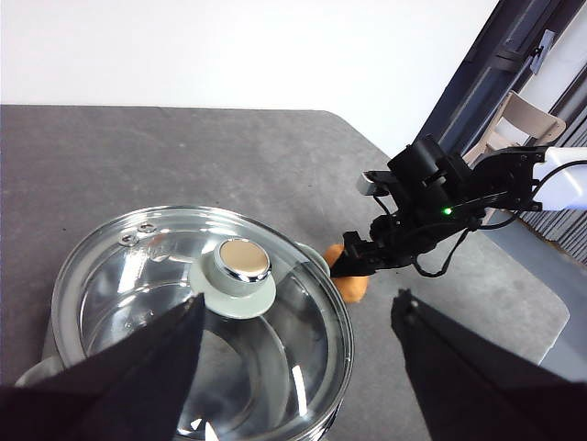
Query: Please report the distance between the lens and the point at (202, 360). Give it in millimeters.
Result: Roughly 431 mm.
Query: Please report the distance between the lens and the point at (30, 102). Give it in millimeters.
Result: Roughly 666 mm.
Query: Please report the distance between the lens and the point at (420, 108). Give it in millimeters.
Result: Roughly 1532 mm.
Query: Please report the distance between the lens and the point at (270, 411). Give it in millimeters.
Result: Roughly 401 mm.
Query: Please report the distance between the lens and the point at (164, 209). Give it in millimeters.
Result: Roughly 396 mm.
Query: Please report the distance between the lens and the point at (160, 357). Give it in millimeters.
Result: Roughly 96 mm.
